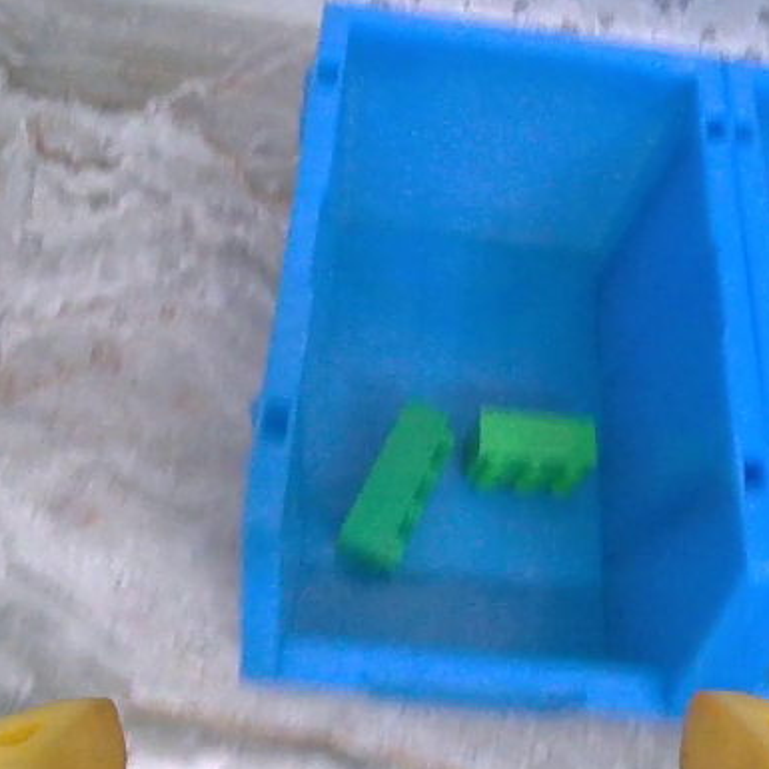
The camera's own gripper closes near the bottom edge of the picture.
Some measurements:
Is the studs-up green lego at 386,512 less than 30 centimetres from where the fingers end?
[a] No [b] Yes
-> b
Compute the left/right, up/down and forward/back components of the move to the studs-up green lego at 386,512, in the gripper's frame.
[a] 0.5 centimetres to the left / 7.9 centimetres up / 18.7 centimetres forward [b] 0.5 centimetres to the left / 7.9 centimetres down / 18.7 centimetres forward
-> b
